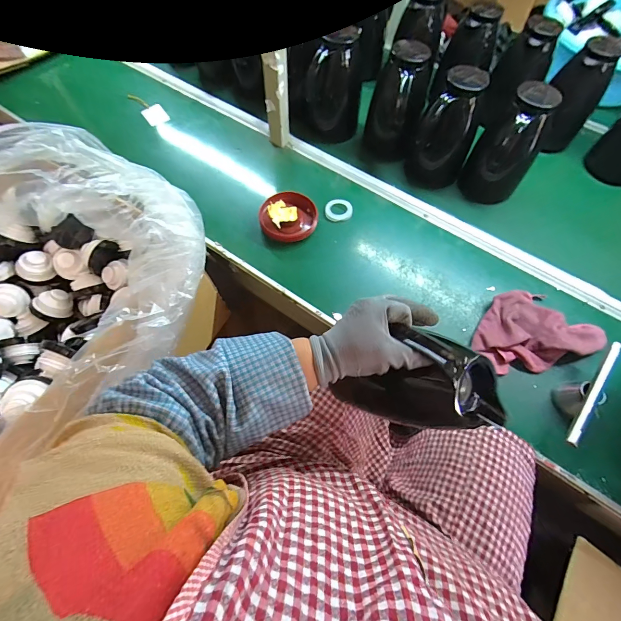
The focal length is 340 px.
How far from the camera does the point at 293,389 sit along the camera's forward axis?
1.097 feet

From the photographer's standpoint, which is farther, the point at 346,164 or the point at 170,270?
the point at 346,164

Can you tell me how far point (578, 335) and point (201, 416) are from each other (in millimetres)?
657

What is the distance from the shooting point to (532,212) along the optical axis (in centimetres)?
100.2

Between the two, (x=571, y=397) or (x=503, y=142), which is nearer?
(x=571, y=397)

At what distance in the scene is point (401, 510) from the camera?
1.136ft

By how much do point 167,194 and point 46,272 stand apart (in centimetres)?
33.6

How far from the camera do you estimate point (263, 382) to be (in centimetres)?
32.5

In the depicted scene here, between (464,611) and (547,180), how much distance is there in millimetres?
1052

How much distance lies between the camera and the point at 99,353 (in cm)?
52.0

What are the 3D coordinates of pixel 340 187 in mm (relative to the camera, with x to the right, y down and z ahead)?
(69, -289, 802)

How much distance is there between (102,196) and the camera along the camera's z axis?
0.67 m

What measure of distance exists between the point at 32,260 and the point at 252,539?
791mm

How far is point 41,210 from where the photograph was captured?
0.70 meters

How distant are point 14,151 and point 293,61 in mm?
607

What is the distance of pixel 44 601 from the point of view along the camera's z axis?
12.7 cm

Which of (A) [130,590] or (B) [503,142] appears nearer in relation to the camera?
(A) [130,590]

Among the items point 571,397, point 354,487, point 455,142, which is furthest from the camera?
point 455,142

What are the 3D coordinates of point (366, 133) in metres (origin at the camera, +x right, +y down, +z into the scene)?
(0.138, -0.440, 0.850)

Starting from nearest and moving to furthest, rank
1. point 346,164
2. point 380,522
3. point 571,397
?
1. point 380,522
2. point 571,397
3. point 346,164

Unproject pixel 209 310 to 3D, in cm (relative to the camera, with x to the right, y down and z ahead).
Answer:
(-22.1, 0.1, 75.2)

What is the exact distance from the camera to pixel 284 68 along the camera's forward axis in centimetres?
70.6

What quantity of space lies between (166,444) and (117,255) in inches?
23.03
